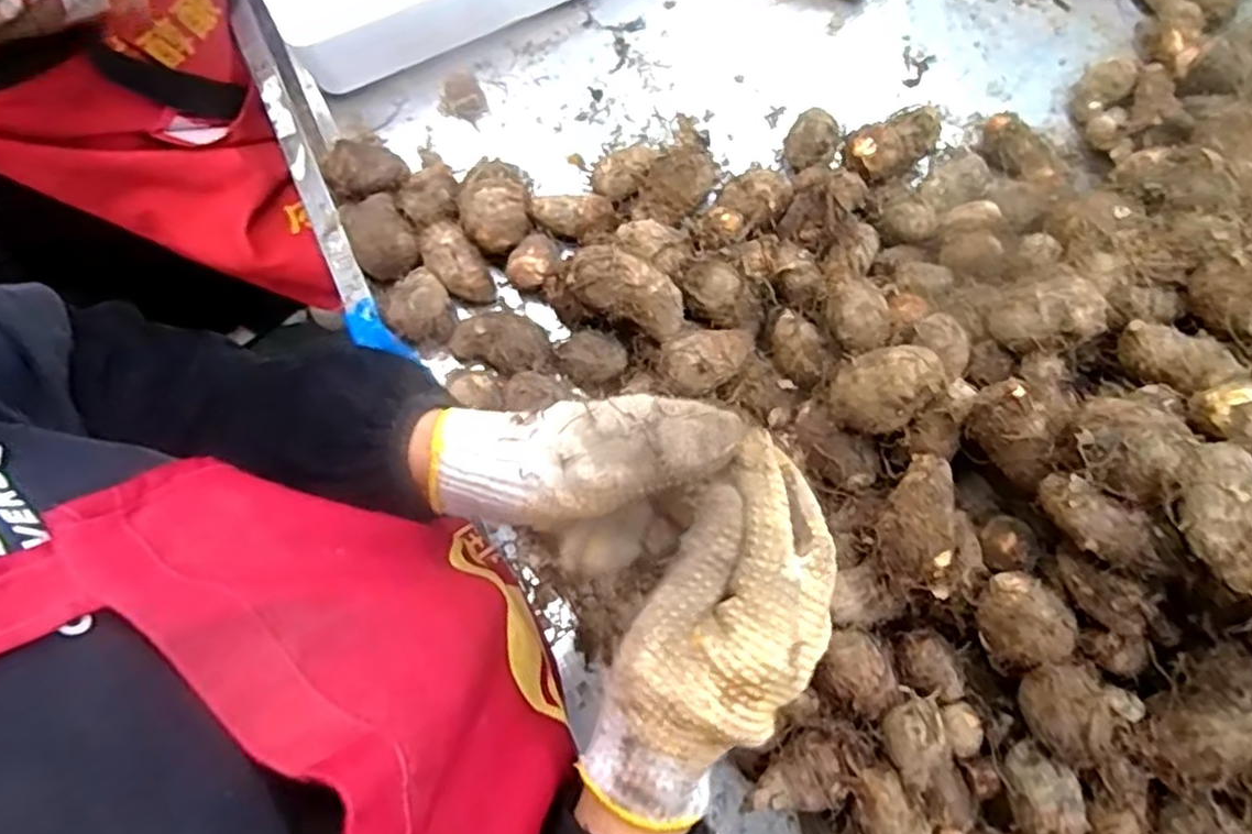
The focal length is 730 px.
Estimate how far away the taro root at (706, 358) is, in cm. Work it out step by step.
Opposite edges: (662, 379), (753, 337)
True span ≈ 6.7 cm
Span in pixels = √((753 - 662)² + (379 - 337)²) = 100 px
Depth = focal length × true span / span in pixels = 730 × 6.7 / 100 = 48.9 cm
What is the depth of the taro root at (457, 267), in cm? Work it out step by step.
Opposite edges: (427, 226), (489, 304)
True span ≈ 7.3 cm
Span in pixels = √((489 - 427)² + (304 - 226)²) = 100 px
Depth = focal length × true span / span in pixels = 730 × 7.3 / 100 = 53.3 cm
